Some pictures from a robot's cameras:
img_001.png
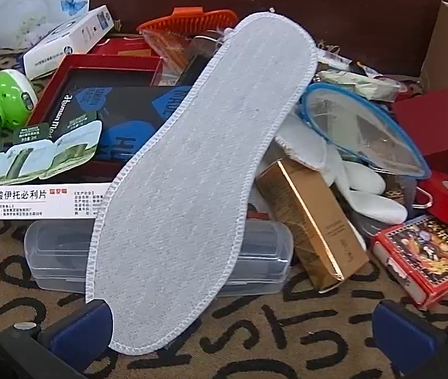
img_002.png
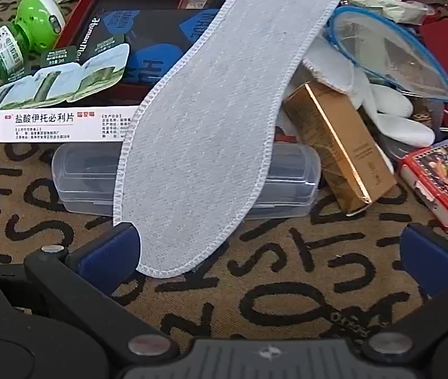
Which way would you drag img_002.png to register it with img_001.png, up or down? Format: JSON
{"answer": "down"}
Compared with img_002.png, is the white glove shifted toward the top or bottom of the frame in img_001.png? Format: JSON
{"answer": "bottom"}
